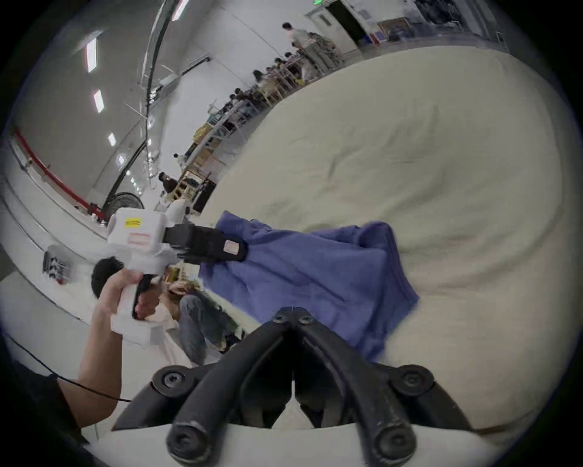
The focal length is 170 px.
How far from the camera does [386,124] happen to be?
1.007 feet

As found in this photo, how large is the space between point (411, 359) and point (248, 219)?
477 millimetres

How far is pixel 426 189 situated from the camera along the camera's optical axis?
0.652ft

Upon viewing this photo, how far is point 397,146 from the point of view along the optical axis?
0.869 ft

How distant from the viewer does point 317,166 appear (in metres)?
0.40

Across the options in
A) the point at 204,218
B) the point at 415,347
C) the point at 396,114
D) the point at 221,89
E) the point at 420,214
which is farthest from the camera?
the point at 221,89

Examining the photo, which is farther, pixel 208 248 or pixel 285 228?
pixel 285 228

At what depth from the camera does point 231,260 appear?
0.26 meters

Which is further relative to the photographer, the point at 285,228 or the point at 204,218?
the point at 204,218

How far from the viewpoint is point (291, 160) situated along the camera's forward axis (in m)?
0.50

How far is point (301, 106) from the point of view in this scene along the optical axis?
752mm

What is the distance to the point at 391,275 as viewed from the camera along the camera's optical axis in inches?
7.00

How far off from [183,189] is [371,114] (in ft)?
13.41

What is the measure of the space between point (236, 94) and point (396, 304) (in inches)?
247.64

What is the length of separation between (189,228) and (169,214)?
5.8 cm

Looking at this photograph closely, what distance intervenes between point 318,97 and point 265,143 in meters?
0.36

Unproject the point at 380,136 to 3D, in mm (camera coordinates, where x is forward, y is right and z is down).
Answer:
(304, 193, -210)

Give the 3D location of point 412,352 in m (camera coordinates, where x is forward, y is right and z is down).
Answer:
(0.130, 0.134, 0.132)

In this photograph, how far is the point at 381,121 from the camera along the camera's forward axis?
321mm

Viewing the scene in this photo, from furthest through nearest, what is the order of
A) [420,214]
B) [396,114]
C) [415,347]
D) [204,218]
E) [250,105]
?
[250,105] → [204,218] → [396,114] → [420,214] → [415,347]

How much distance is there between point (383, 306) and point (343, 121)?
1.585 ft

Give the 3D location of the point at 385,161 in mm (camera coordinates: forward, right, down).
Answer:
(269, 173, -132)

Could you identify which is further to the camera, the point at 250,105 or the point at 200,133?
the point at 250,105
